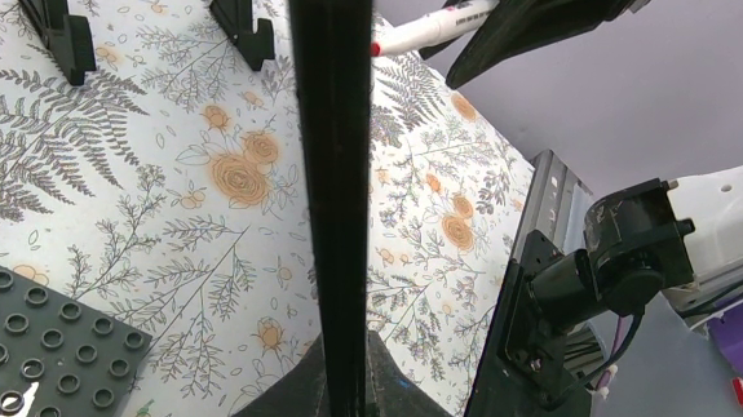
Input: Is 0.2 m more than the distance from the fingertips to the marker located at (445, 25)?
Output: yes
